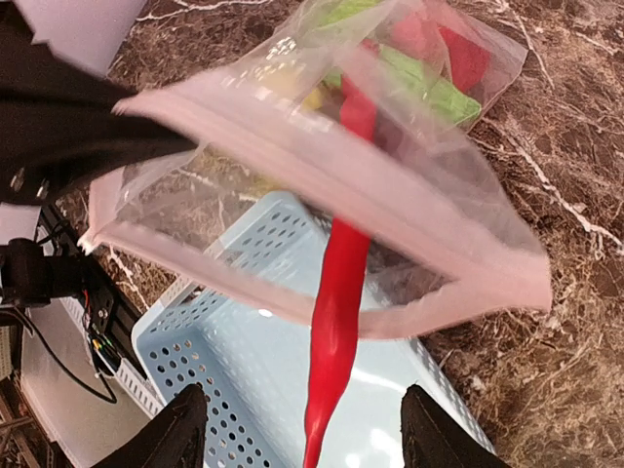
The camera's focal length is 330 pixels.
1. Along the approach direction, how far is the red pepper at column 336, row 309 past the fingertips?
48 mm.
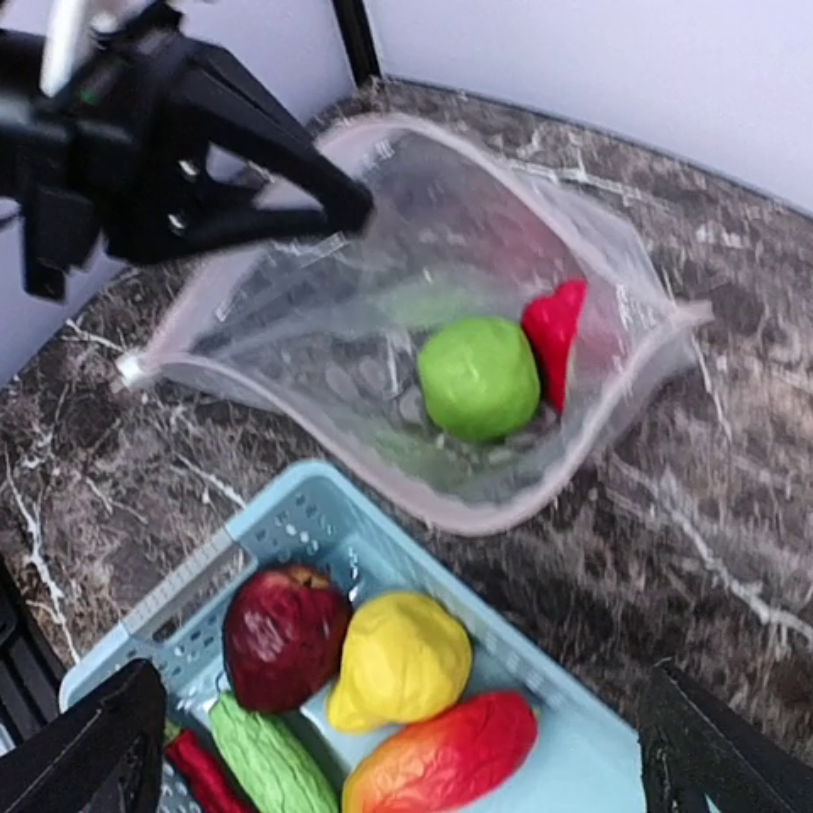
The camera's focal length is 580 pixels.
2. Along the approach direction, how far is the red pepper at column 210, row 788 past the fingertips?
88 mm.
